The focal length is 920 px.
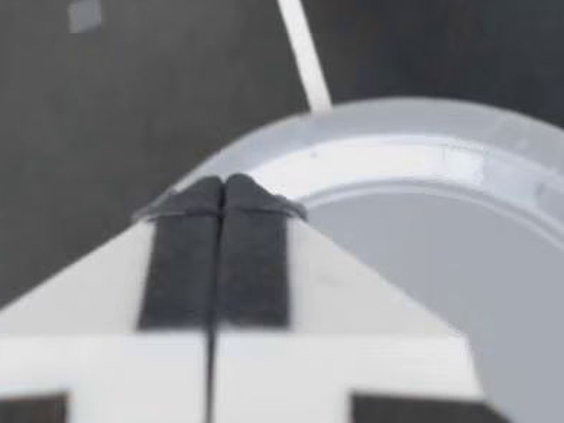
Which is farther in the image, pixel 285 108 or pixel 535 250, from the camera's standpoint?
pixel 285 108

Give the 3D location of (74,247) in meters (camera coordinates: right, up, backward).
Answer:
(-0.096, -0.017, -0.422)

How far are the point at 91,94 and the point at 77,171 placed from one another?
0.046 m

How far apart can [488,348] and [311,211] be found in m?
0.093

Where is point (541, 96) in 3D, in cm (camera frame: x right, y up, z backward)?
(10.5, 4.7, -38.3)

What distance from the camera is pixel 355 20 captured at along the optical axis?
433mm

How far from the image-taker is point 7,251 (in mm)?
433

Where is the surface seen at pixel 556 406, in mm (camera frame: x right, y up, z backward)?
(94, -67, -325)

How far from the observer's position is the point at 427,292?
35.9 centimetres

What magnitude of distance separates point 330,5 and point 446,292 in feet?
0.527

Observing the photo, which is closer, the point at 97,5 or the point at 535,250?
the point at 535,250

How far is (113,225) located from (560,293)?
19.6cm

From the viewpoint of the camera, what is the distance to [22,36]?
19.79 inches

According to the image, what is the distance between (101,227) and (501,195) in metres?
0.178

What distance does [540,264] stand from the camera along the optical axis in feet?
1.147

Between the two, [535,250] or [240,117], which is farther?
[240,117]

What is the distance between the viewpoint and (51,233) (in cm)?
43.0

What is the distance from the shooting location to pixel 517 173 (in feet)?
1.187

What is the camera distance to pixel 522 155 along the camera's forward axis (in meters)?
0.361

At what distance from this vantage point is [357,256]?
374 millimetres

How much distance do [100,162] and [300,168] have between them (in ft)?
0.351
